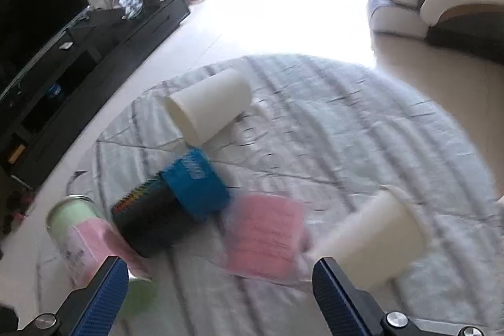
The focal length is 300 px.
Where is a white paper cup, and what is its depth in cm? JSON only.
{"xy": [204, 108], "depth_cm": 30.4}
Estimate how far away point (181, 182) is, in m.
0.26
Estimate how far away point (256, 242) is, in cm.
22.9
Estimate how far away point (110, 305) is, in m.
0.10
